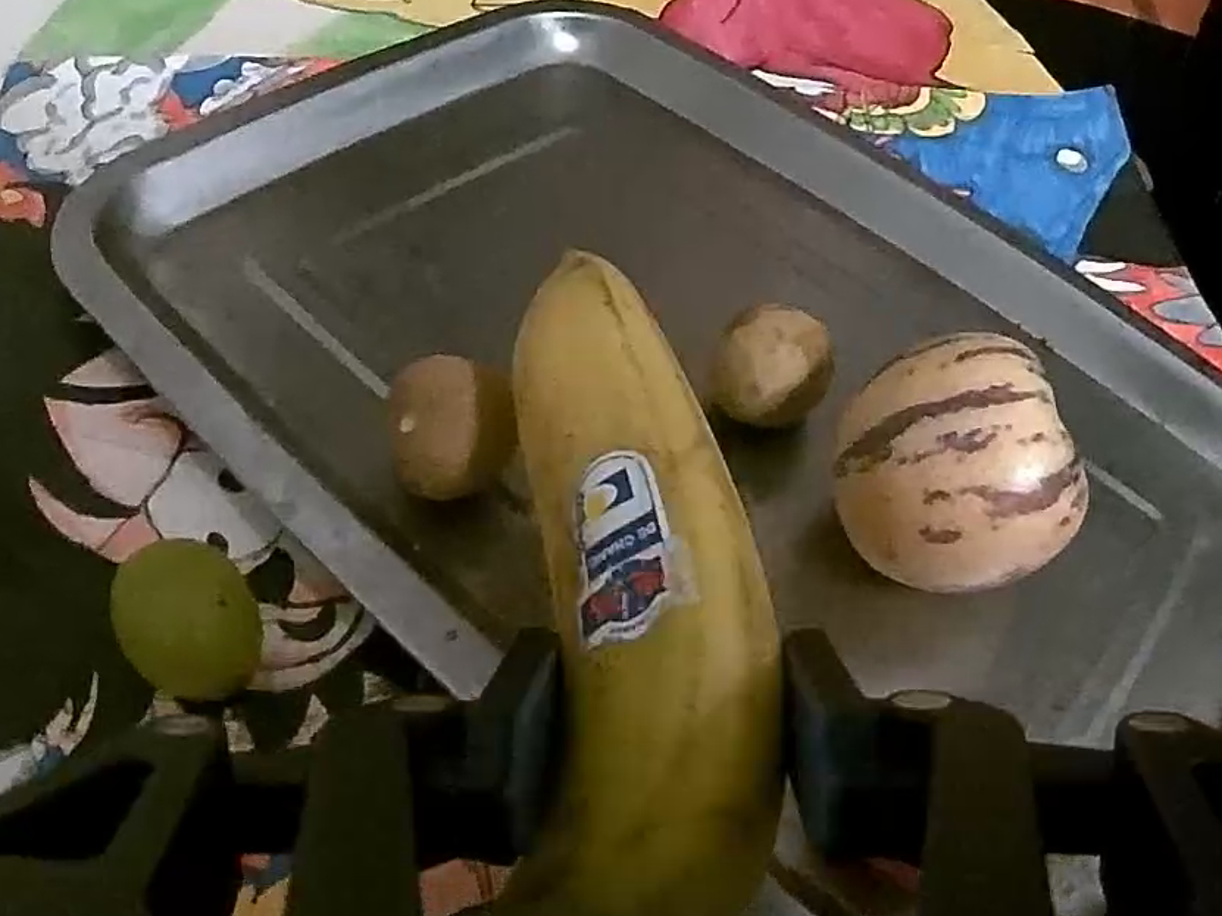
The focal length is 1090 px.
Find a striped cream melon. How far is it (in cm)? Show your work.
Position in the image: (962, 462)
Opposite edges: (903, 354), (1000, 586)
Apparent size = √((1000 − 903)² + (586 − 354)²) = 251 px
Physical size ≈ 4.7 cm
Depth = focal length × physical size / apparent size = 1090 × 4.7 / 251 = 20.4 cm
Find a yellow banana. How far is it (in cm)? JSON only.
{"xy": [638, 535], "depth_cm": 13.7}
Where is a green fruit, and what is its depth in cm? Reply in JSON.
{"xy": [186, 619], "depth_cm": 16.2}
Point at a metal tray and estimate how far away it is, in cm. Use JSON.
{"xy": [396, 138], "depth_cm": 29.9}
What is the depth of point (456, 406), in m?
0.202
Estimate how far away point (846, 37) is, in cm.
40.2
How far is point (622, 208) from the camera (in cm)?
29.4
